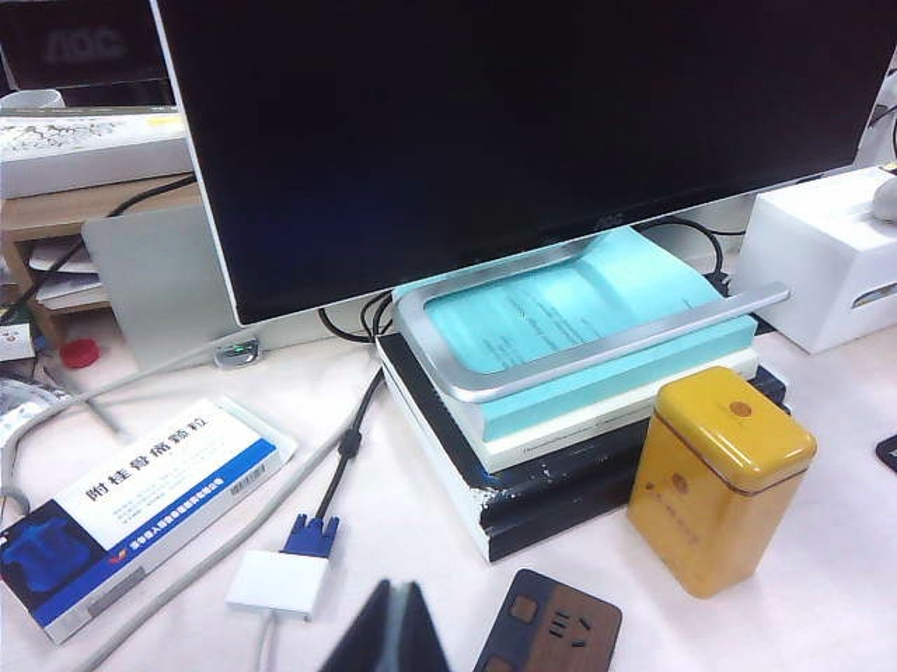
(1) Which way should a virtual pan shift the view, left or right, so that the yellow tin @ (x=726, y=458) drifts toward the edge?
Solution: left
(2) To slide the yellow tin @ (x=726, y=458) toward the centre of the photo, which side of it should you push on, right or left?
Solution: right
